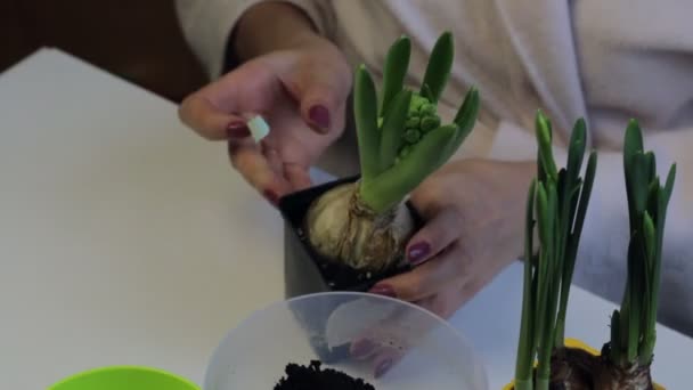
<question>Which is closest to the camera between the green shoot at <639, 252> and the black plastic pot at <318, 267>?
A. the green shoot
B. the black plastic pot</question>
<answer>A</answer>
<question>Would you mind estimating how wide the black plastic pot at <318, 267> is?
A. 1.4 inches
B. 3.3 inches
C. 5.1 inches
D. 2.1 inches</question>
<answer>B</answer>
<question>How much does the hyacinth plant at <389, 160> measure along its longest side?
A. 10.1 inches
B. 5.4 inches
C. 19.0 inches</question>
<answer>B</answer>
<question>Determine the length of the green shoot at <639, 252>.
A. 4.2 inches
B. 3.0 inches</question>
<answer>A</answer>
